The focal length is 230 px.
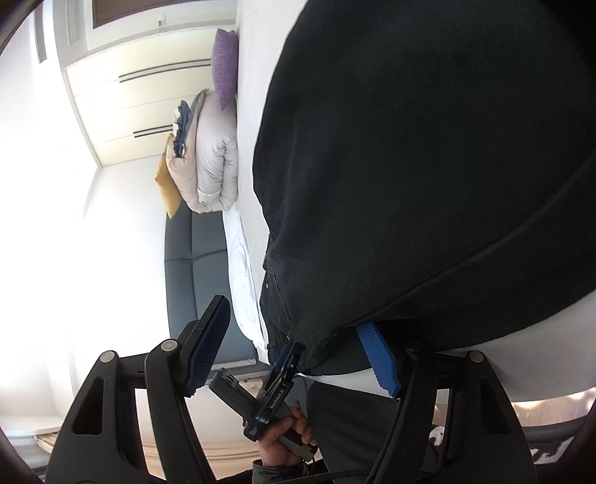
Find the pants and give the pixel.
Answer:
(428, 168)

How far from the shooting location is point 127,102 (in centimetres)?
166.9

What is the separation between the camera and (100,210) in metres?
2.156

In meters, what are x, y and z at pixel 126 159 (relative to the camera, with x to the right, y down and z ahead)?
(-2.359, -1.245, 2.443)

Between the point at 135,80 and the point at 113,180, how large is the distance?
143.8 centimetres

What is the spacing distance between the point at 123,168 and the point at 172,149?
2079 millimetres

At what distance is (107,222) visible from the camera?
2.145 m

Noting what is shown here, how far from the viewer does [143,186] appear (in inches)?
94.21

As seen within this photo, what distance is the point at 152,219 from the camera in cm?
228.5

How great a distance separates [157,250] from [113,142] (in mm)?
1667

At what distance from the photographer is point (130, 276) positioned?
2.044 metres

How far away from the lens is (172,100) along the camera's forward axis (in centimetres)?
192.4

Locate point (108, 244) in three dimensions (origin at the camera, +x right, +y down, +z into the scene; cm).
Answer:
(-219.4, -2.8, 207.4)

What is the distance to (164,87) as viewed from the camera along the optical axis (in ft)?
5.696

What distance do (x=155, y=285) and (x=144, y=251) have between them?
416 mm
